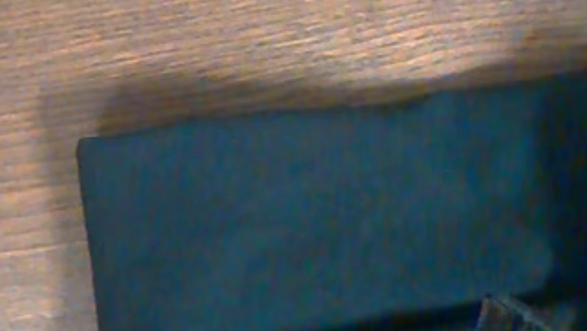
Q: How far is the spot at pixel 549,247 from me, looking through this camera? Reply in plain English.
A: Relative to the camera, the spot at pixel 549,247 sits at a depth of 24.1 cm.
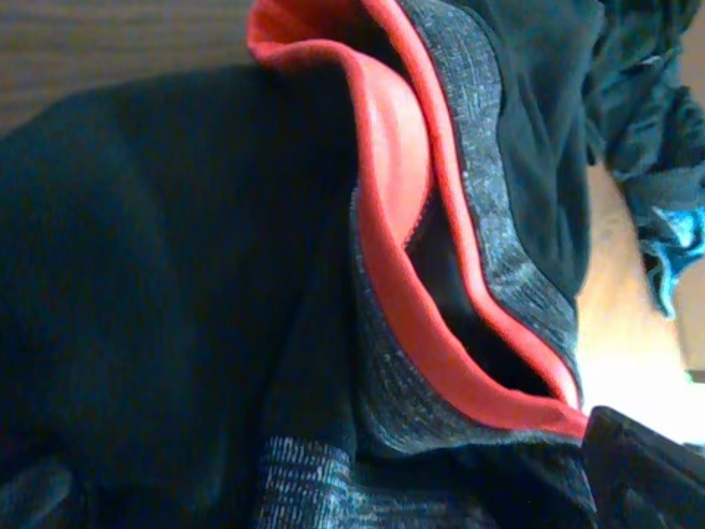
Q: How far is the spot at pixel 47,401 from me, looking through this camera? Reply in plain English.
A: Relative to the camera, the spot at pixel 47,401 sits at a depth of 8.1 cm.
